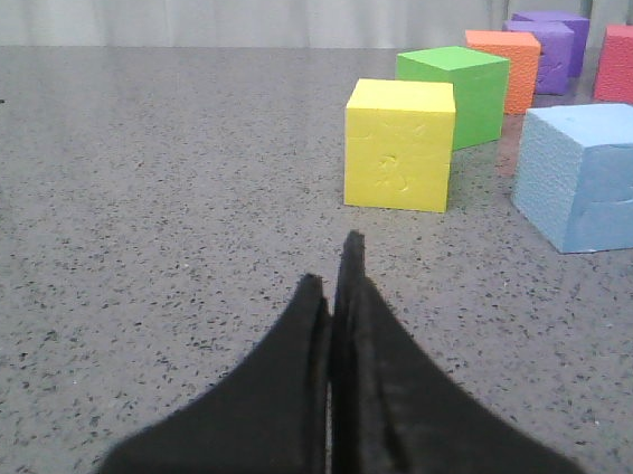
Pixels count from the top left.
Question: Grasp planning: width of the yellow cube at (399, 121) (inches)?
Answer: approx. 2.3 inches

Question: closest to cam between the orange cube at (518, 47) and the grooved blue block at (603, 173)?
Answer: the grooved blue block

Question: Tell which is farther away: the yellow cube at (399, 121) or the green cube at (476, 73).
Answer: the green cube

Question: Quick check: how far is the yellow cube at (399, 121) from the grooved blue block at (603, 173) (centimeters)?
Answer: approx. 10.5 centimeters

